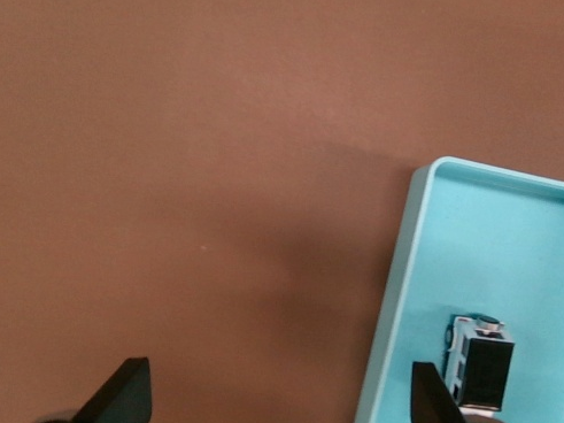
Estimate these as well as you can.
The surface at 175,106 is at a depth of 45 cm.
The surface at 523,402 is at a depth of 46 cm.
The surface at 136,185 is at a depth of 46 cm.
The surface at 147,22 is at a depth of 44 cm.
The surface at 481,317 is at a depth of 43 cm.
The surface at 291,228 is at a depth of 46 cm.
